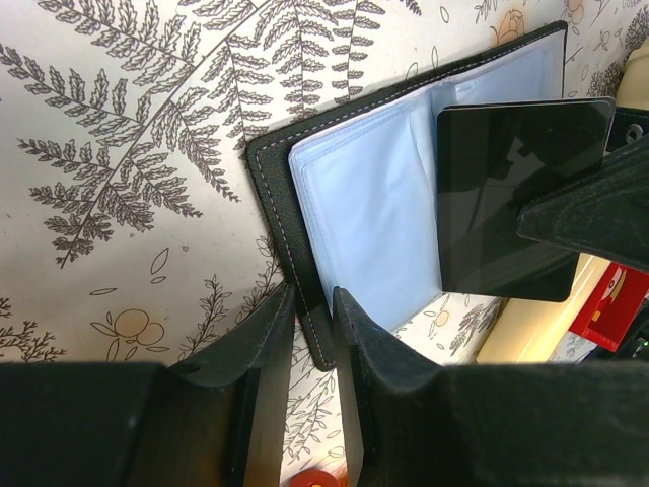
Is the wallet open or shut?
The wallet is lying open.

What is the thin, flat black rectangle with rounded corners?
A black card

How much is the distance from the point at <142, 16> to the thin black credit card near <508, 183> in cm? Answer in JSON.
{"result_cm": 13.4}

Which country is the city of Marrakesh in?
Morocco

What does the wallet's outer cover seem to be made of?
It seems to be made of leather or imitation leather.

